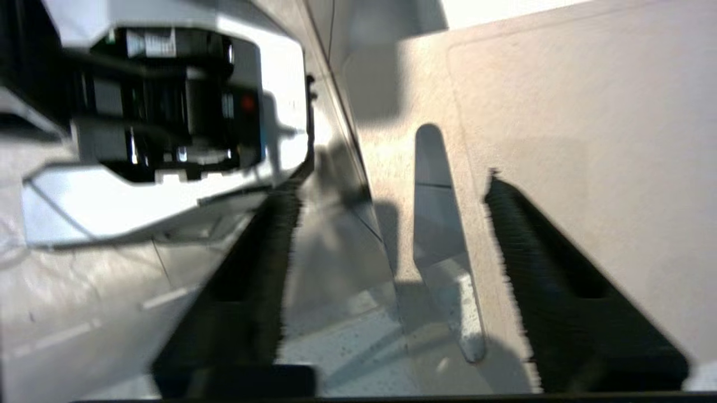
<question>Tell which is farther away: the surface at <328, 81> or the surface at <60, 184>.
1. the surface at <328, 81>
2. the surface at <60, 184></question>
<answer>1</answer>
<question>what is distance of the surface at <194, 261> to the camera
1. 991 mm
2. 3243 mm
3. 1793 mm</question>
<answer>1</answer>
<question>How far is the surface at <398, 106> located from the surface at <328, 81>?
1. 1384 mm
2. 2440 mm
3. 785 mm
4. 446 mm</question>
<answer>3</answer>
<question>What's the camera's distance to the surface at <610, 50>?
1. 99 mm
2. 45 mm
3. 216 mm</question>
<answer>3</answer>
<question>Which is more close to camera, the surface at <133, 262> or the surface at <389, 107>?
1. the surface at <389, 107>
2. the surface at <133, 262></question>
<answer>1</answer>
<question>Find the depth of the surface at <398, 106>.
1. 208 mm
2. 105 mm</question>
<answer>1</answer>
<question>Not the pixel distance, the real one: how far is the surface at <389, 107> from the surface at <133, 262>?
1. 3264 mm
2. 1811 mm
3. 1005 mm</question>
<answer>3</answer>
